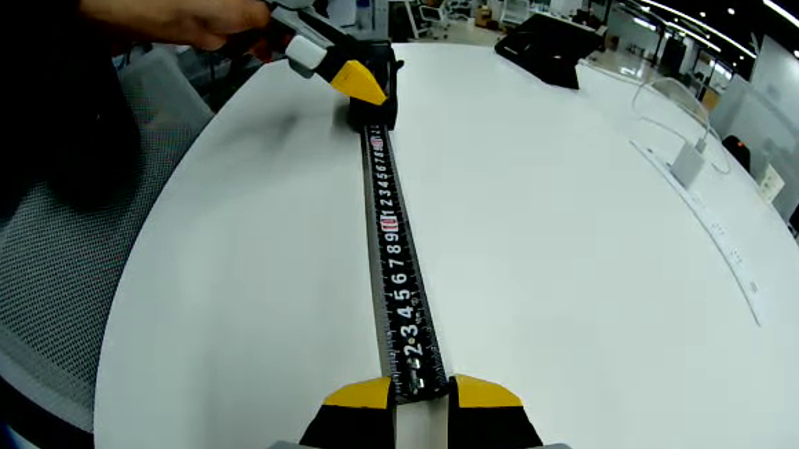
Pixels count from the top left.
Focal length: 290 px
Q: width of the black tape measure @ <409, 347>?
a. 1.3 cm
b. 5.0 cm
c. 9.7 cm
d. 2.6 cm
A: d
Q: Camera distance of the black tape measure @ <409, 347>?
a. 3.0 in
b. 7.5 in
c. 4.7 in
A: c
